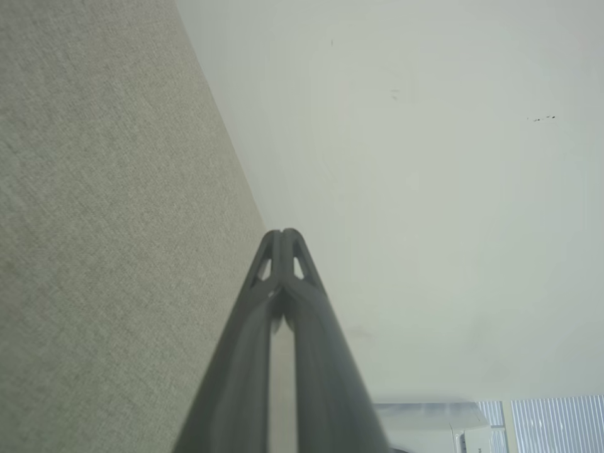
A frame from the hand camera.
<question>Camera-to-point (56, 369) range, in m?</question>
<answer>About 0.143 metres.</answer>
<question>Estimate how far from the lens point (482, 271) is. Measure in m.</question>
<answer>Depth: 0.784 metres.</answer>
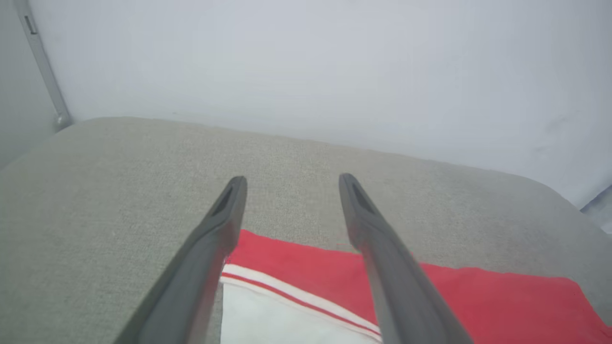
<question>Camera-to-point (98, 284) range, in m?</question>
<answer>About 0.200 metres.</answer>
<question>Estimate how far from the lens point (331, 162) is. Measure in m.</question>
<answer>Depth: 0.426 metres.</answer>
